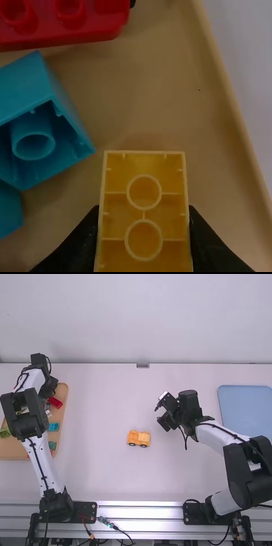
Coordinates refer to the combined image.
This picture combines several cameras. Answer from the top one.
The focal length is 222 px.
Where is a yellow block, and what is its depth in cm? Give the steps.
Position in the image: (143, 211)
Edge pixels: (99, 211), (188, 211)
Apparent size = 188 - 99 = 89 px
Real size: about 3.2 cm
Distance from the camera = focal length * real size / apparent size = 222 * 3.2 / 89 = 8.0 cm
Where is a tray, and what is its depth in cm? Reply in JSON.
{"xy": [236, 119], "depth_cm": 10.1}
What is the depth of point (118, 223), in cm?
8.2
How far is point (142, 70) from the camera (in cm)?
9.6
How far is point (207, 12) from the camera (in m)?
0.100
